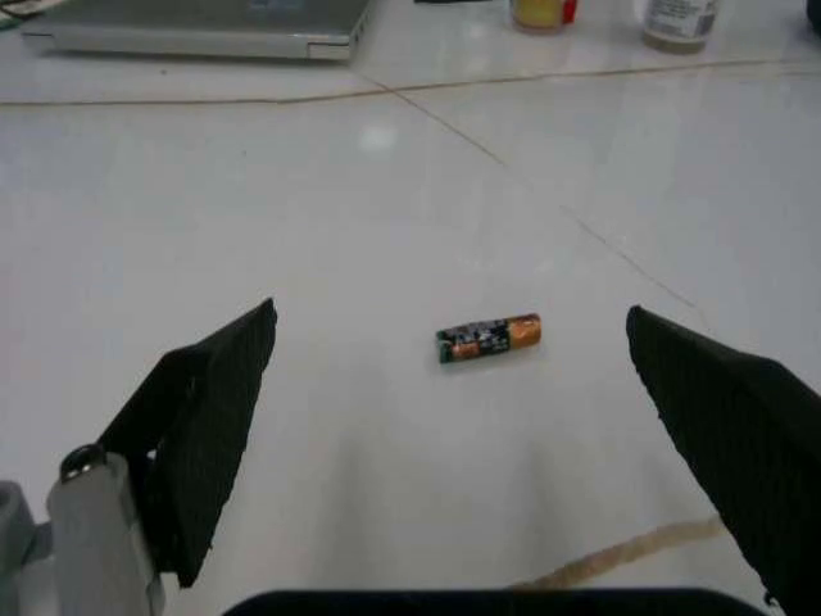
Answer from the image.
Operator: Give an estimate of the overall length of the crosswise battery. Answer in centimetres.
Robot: 4.4 centimeters
